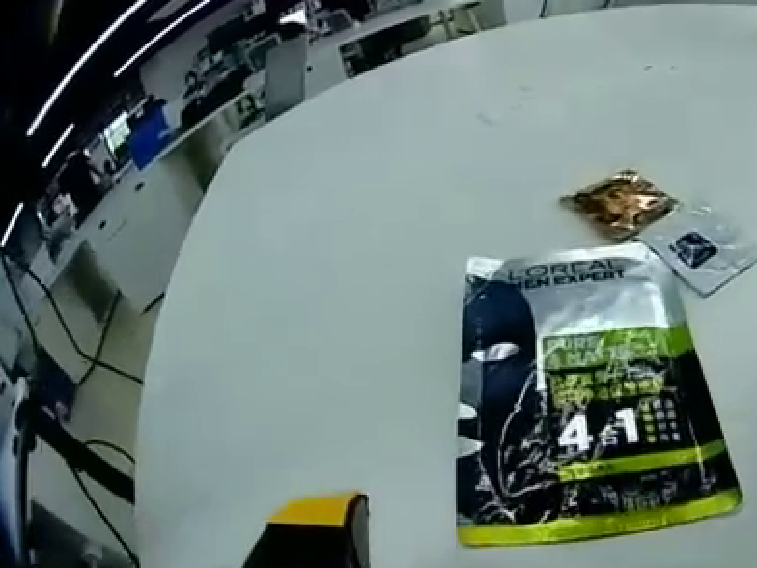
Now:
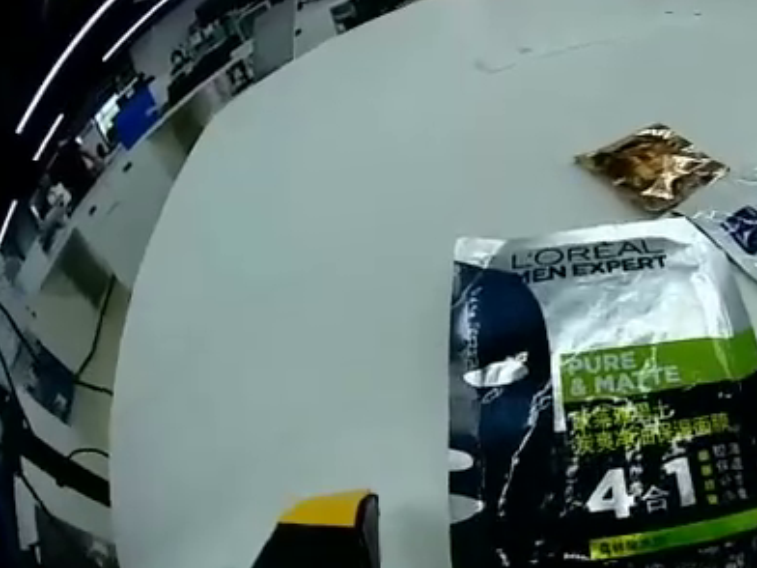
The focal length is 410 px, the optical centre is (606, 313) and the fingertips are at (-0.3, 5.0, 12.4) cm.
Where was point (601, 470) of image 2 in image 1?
[569, 416]
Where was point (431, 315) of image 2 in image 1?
[448, 313]
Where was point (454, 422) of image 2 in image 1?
[464, 384]
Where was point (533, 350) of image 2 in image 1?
[524, 335]
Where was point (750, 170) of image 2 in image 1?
[699, 205]
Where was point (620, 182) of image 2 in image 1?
[594, 216]
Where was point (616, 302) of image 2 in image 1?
[585, 302]
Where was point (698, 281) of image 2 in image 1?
[647, 287]
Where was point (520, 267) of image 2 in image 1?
[515, 279]
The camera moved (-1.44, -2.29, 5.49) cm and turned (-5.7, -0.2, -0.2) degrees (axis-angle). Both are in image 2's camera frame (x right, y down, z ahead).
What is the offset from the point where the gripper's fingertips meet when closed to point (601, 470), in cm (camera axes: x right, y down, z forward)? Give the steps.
Match in image 1: (569, 416)
Lens distortion: small
Corrected for the turn = (569, 416) rotated by (5.7, 0.2, 0.2) degrees = (571, 373)
Parallax in y = 373 - 470 = -97 px
Pixels from centre = 373 - 313 = 60 px
Depth = (focal length * move down - pixels from centre * move ahead) / parallax = (410 * (-2.29) - 60 * 5.49) / (-97) = (-938.9 - 329.4) / (-97) = -1268.3 / (-97) = 13.1 cm
Right of the camera ~ -0.2 cm
Down from the camera ~ 5.3 cm
From the fingertips = (right, down, depth) - fingertips = (-0.2, 5.3, 13.1) - (-0.3, 5.0, 12.4) = (0.1, 0.3, 0.7) cm
Would the fingertips close on that exact spot? maybe
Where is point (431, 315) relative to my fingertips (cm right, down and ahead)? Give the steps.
Match in image 1: (448, 313)
Lens distortion: small
Corrected for the turn = (448, 313) rotated by (5.7, 0.2, 0.2) degrees = (449, 272)
Parallax in y = 272 - 315 = -43 px
Pixels from centre = 272 - 313 = -41 px
Depth = (focal length * move down - pixels from centre * move ahead) / parallax = (410 * (-2.29) - (-41) * 5.49) / (-43) = (-938.9 - (-225.09)) / (-43) = -713.81 / (-43) = 16.6 cm
Right of the camera ~ -7.6 cm
Down from the camera ~ 0.1 cm
From the fingertips = (right, down, depth) - fingertips = (-7.6, 0.1, 16.6) - (-0.3, 5.0, 12.4) = (-7.3, -4.9, 4.2) cm
Would the fingertips close on that exact spot? no
